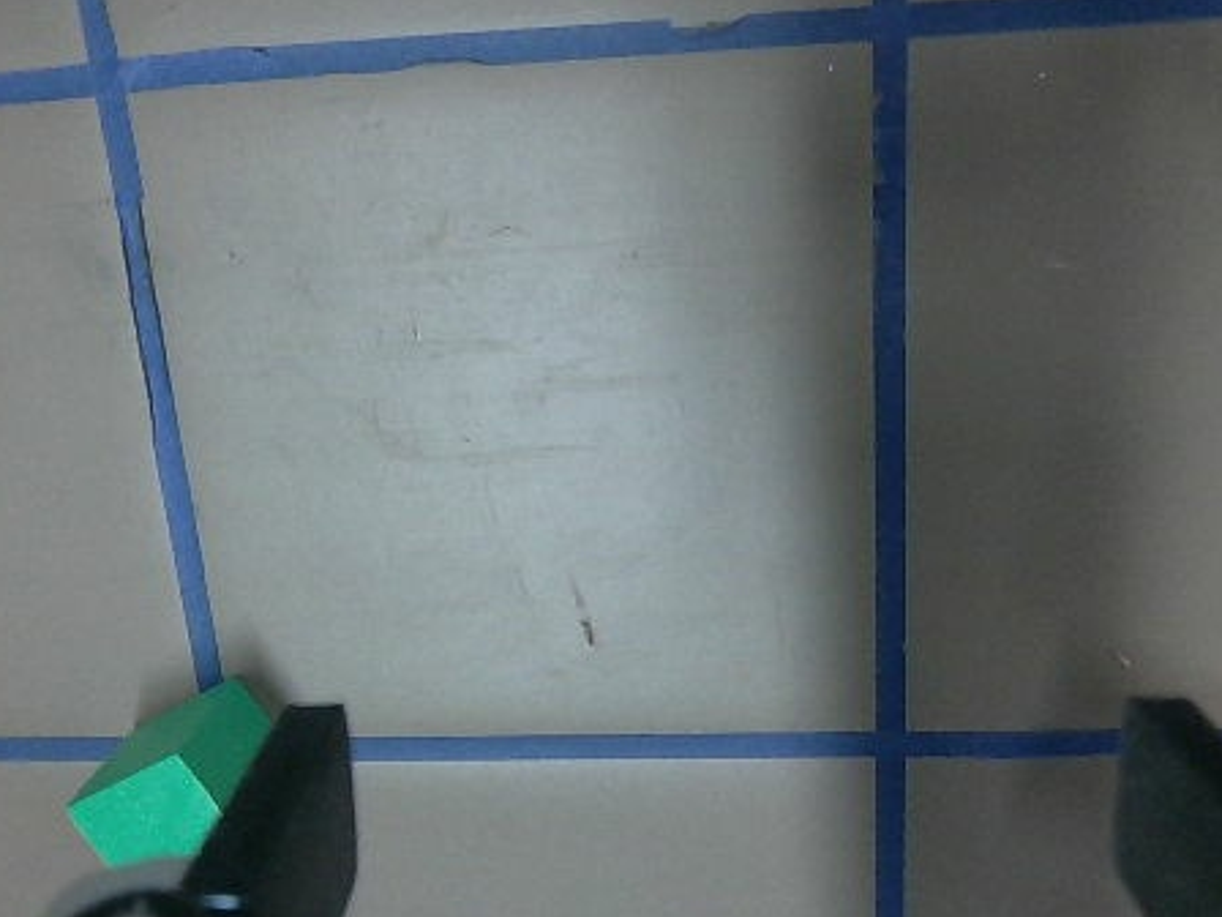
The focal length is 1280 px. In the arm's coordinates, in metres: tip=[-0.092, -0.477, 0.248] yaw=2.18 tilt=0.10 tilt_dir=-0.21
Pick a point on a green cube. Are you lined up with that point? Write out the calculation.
Green cube: at (156, 801)
Spot straight below the gripper: (753, 322)
Error right in the picture ≈ -0.190 m
Error up in the picture ≈ -0.146 m
Picture right, in the arm's axes = (cos(yaw), sin(yaw)) = (cos(2.18), sin(2.18)) = (-0.572, 0.820)
Picture up, in the arm's axes = (-sin(yaw), cos(yaw)) = (-0.820, -0.572)
Move = error right × picture right + error up × picture up = -0.190 × (-0.572, 0.820) + (-0.146) × (-0.820, -0.572) = (0.228, -0.072) m
New position = tip + move = (-0.092, -0.477) + (0.228, -0.072) = (0.136, -0.549) m
Distance to move = √(0.228² + (-0.072)²) = 0.239 m
Lined up (within 0.02 m)? 0.239 ≥ 0.02, so no
